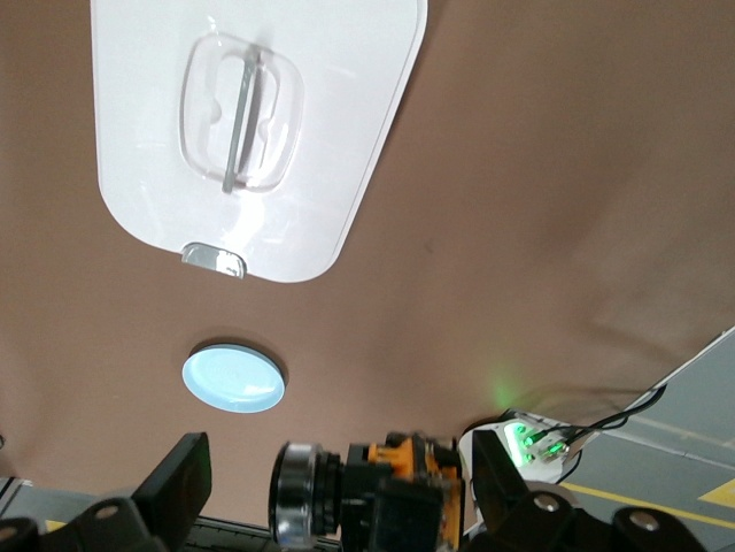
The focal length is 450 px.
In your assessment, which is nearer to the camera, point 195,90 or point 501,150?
point 195,90

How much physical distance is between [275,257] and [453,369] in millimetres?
458

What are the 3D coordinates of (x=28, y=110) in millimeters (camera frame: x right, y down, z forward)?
(-404, -197, 521)

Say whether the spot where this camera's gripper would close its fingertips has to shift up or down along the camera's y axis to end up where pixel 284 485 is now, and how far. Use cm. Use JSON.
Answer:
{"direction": "down", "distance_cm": 2.7}

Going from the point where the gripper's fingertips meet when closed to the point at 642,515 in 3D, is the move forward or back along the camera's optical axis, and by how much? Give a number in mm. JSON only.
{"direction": "back", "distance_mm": 68}

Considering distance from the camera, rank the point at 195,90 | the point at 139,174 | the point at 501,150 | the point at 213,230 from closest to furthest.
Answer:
the point at 195,90
the point at 139,174
the point at 213,230
the point at 501,150

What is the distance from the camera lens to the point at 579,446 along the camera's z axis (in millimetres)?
909

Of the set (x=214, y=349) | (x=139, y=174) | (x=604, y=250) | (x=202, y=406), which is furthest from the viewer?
(x=202, y=406)

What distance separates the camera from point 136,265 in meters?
0.66

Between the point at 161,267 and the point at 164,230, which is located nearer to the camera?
the point at 164,230

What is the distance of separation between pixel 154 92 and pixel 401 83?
0.20 meters

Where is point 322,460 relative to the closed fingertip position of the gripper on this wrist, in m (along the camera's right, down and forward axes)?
(-0.010, 0.020, 0.029)

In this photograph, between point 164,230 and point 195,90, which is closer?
point 195,90

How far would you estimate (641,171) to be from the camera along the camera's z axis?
21.49 inches

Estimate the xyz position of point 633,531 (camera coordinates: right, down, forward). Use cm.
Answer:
(5.5, 5.3, 9.2)

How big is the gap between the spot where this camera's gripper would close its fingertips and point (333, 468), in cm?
3.5

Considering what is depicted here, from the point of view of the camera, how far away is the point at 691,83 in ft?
1.57

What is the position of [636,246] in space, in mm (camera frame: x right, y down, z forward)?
(372, -43, 614)

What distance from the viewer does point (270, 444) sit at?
0.99 metres

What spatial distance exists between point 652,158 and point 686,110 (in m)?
0.06

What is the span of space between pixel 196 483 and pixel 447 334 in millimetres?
628

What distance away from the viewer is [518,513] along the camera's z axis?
102mm

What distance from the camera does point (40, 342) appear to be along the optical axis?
0.78 meters

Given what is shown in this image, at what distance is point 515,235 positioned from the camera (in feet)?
2.00

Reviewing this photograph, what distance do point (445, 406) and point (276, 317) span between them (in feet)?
1.25

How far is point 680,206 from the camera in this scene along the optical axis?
57.2 centimetres

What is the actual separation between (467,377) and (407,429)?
0.20 meters
